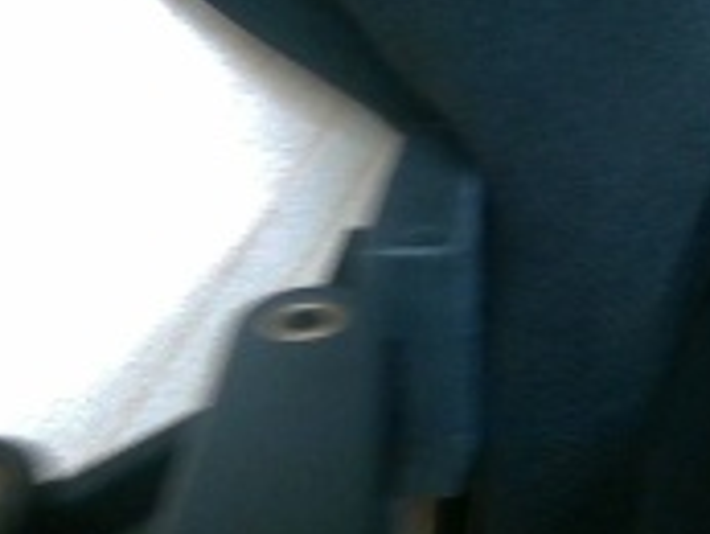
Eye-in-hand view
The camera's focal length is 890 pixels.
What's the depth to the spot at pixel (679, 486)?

About 94 millimetres from the camera.

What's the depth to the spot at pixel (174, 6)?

About 114 millimetres from the camera.

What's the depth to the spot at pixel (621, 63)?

About 95 millimetres from the camera.

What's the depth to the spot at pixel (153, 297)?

About 109 millimetres from the camera.

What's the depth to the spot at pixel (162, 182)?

About 111 millimetres from the camera.

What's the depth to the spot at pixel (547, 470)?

About 92 millimetres from the camera.

